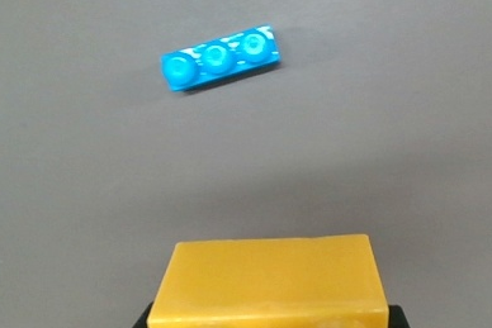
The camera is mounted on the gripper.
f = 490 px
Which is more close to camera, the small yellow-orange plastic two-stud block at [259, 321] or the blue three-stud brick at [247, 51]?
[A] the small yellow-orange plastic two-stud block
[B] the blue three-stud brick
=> A
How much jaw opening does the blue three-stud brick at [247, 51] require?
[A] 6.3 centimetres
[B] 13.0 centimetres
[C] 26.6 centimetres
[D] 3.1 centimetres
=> D
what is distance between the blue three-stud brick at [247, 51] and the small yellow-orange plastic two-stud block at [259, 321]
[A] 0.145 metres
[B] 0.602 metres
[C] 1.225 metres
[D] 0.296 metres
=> D
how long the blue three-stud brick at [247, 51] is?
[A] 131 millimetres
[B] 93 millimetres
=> B
